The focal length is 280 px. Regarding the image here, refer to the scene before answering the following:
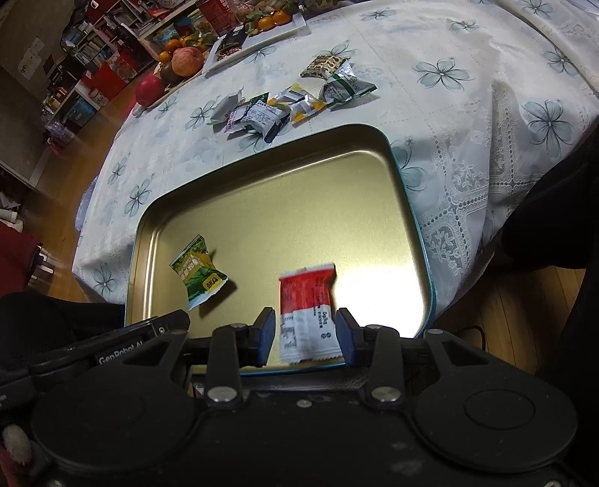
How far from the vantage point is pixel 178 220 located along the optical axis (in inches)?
13.20

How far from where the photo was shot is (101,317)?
0.312 meters

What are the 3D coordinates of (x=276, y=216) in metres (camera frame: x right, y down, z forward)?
(-0.030, -0.029, 0.278)

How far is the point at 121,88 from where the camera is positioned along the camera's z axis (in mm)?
2165

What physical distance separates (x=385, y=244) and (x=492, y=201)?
151mm

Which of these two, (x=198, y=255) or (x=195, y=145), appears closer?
(x=198, y=255)

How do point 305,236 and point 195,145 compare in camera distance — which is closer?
point 305,236

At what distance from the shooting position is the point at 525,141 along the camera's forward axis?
0.220 meters

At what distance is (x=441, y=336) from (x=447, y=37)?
46.4 cm

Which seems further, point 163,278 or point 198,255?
point 163,278

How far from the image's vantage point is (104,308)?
1.095ft

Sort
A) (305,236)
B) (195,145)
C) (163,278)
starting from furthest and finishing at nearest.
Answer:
(195,145) > (163,278) > (305,236)

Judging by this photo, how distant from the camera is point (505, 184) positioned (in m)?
0.247

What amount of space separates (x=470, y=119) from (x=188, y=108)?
0.499 m

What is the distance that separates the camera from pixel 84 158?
5.917 feet

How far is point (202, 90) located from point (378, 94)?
0.388 metres

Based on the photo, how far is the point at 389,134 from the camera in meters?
0.273

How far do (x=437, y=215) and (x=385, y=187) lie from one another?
0.054m

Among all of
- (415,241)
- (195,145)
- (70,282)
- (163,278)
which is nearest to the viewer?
(415,241)

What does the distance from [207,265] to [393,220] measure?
18.1cm

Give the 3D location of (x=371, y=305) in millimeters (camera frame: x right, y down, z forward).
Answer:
(51, 47, 210)

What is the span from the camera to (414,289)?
0.200 meters

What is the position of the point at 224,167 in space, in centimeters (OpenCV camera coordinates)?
(-8.9, -8.5, 28.8)
